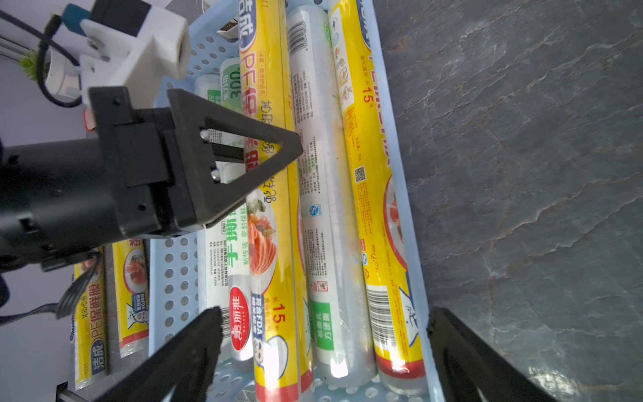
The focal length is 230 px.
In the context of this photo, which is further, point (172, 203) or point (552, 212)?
point (552, 212)

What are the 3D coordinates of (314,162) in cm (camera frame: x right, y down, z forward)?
(-0.6, -2.6, 18.6)

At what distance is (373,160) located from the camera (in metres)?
0.171

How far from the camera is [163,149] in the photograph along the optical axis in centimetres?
10.6

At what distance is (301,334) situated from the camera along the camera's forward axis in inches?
5.77

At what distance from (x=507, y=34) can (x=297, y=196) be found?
0.644 ft

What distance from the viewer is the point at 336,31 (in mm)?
200

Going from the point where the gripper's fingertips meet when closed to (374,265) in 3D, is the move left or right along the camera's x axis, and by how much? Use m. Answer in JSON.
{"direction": "right", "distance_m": 0.037}

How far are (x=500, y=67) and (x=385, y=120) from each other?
0.122 metres

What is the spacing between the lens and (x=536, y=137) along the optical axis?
158mm

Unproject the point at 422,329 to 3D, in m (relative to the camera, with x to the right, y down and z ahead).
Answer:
(0.048, 0.060, 0.108)

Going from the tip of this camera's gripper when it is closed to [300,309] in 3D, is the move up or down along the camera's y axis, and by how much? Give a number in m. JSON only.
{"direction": "down", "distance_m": 0.019}

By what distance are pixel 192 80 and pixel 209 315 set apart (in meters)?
0.300

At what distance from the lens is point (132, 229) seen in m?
0.096

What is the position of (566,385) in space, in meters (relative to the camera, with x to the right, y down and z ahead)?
(0.152, 0.110, 0.140)

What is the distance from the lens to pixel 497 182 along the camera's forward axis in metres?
0.166

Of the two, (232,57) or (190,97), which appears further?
(232,57)

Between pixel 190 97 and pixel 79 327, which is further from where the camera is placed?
pixel 79 327

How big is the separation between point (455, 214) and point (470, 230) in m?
0.015

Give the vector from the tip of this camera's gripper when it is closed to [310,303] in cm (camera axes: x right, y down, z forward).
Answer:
(-0.9, 2.8, 8.1)

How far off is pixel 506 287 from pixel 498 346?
38 millimetres

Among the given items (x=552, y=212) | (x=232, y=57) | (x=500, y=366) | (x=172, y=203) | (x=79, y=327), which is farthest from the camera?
(x=79, y=327)

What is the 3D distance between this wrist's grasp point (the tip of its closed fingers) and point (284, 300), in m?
0.055

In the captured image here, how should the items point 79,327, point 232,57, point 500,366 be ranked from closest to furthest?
point 500,366 < point 232,57 < point 79,327

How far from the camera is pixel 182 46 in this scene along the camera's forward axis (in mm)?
152

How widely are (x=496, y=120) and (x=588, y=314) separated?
130 millimetres

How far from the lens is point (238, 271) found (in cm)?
21.6
